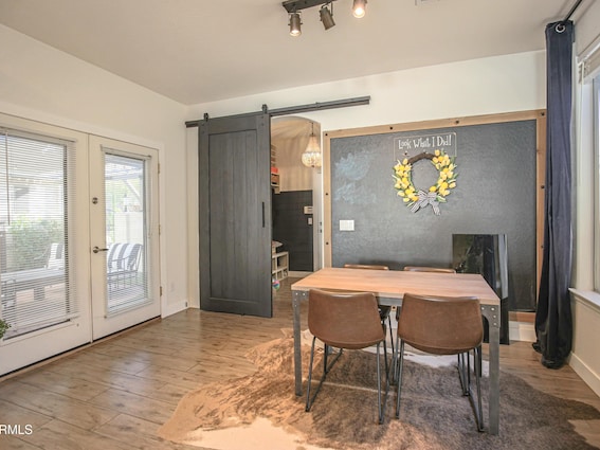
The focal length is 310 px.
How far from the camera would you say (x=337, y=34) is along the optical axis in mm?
2829

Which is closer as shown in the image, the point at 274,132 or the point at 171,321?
the point at 171,321

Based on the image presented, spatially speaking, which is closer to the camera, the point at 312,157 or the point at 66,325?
the point at 66,325

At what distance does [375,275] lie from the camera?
8.56 ft

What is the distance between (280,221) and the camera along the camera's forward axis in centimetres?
693

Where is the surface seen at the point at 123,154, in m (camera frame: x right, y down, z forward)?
(-2.06, -0.83, 3.62)

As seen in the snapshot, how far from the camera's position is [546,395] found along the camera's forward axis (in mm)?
2260

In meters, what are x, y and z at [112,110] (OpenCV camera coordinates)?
(-2.11, -1.28, 3.49)

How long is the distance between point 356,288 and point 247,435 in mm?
1124

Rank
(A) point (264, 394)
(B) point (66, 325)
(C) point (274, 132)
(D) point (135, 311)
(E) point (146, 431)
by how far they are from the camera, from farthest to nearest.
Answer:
(C) point (274, 132) → (D) point (135, 311) → (B) point (66, 325) → (A) point (264, 394) → (E) point (146, 431)

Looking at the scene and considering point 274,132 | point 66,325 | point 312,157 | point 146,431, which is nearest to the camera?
point 146,431

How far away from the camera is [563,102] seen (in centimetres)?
267

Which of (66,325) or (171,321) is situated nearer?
(66,325)

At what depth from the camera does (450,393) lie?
228cm

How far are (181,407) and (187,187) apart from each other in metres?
3.16

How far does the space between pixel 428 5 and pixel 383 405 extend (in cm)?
298

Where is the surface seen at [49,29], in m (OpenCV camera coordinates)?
(-2.13, -1.66, 2.62)

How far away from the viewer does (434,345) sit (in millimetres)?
1917

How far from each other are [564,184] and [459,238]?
0.99 metres

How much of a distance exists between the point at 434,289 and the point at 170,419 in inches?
76.7

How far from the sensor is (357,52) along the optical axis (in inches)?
124

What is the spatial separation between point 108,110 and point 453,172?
12.6 ft

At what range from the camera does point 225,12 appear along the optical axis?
2474 mm
